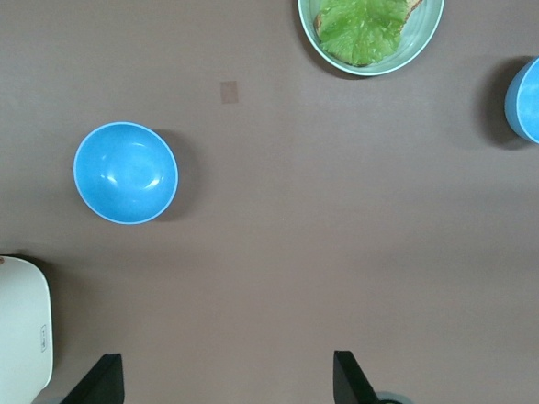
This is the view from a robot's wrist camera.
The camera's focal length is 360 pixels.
Operator: If the camera turned toward the white toaster and badly overshot, from which edge of the view would the white toaster leave, left or right?
A. right B. left
Robot: A
Operator: Were the white toaster dragged directly away from the gripper, would it drift right or left in this view?
A. left B. right
Robot: A
Operator: Were the photo reflected across its vertical midline, where would the blue bowl at column 126, row 172 end up, right or left?
A. right B. left
Robot: A
